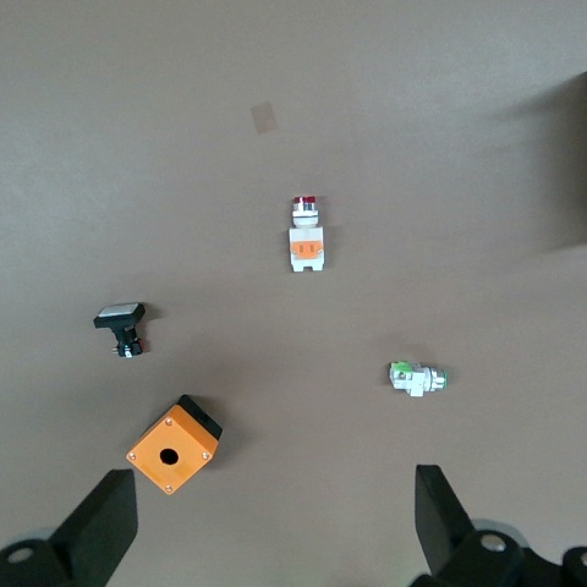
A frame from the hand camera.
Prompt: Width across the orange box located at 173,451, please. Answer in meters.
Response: That'd be about 0.096 m.

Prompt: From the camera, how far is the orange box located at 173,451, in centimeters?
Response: It's roughly 56.2 cm from the lens.

